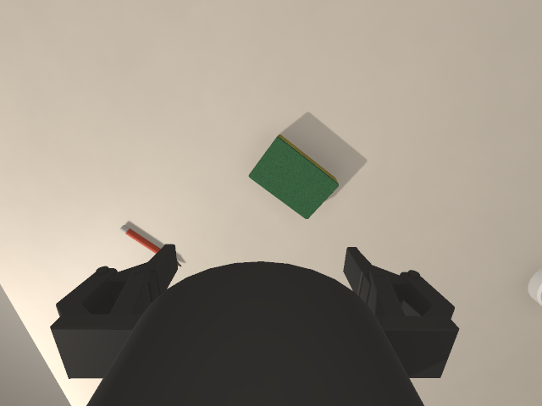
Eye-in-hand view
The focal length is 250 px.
- range to the spot at (491, 187): 35.7 cm
- nearer of the marker @ (141, 239) and the sponge @ (293, 178): the sponge
- range to the spot at (457, 242): 39.5 cm
- Euclidean the marker @ (141, 239)–the spot at (485, 194): 56.6 cm
- closer one (the spot at (58, 359), the spot at (485, 194)): the spot at (485, 194)
- sensor-to-spot at (19, 117) distance: 39.8 cm
- the spot at (363, 206) camera distance: 39.0 cm
- the spot at (456, 45) z distance from camera: 29.9 cm
